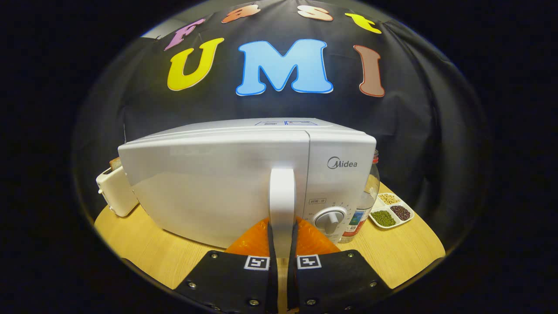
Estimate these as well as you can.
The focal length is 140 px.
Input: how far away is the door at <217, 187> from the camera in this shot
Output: 123mm.
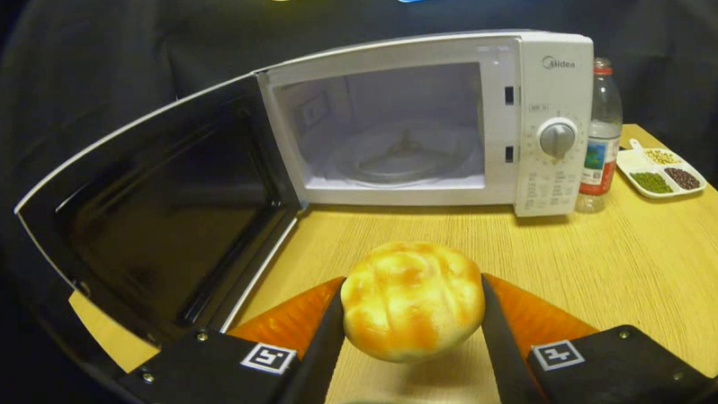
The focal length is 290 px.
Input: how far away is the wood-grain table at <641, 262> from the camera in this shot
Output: 199mm.
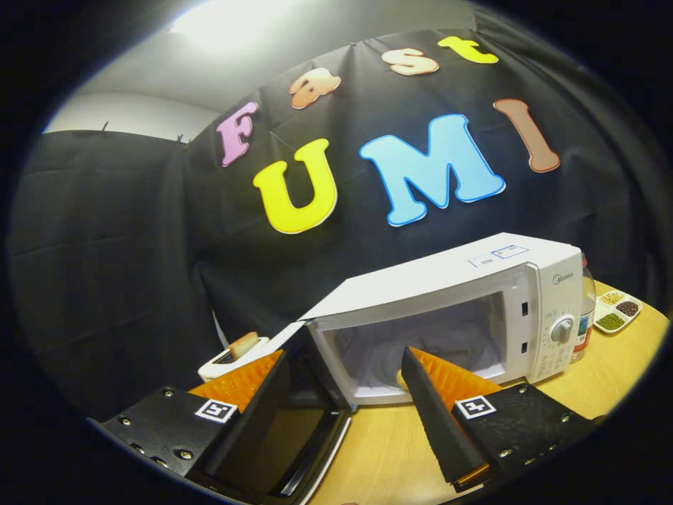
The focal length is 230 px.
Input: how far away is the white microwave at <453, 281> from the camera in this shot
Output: 235mm.
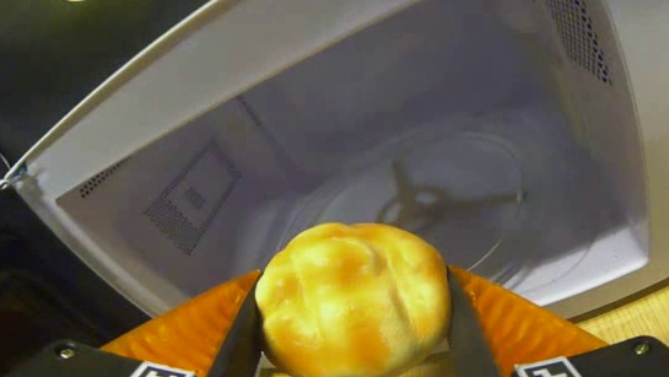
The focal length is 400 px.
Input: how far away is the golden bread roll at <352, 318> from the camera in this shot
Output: 117mm.
